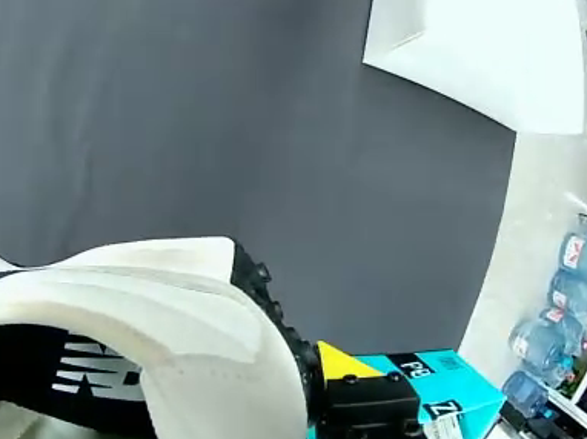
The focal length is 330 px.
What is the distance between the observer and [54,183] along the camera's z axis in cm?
30.2

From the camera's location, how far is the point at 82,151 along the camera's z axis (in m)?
0.305

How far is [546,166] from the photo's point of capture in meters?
1.495

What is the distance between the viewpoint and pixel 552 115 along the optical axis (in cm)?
28.9

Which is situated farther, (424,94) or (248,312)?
(424,94)

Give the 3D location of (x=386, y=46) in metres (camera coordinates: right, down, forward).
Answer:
(0.100, -0.186, 0.302)

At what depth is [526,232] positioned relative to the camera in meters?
1.547

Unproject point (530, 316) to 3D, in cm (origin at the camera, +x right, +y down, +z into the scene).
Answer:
(168.6, 68.2, 176.1)

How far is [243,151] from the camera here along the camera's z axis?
13.88 inches

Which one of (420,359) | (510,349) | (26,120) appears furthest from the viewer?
(510,349)

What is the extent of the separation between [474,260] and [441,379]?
0.201 metres

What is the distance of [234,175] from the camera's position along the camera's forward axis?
0.356 meters

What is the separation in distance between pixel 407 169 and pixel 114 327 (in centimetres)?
40.4

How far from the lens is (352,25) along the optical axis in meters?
0.348

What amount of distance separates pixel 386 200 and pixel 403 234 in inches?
2.23

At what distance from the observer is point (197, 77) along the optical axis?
322 millimetres

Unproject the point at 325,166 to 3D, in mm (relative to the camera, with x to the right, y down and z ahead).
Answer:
(37, -63, 379)

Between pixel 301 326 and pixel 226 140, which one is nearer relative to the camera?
pixel 226 140

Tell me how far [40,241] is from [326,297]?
1.245ft

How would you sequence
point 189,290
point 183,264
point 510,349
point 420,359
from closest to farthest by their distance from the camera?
1. point 189,290
2. point 183,264
3. point 420,359
4. point 510,349

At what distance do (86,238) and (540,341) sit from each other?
7.616 feet

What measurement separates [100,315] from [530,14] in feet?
1.269

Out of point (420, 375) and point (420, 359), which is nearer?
point (420, 375)
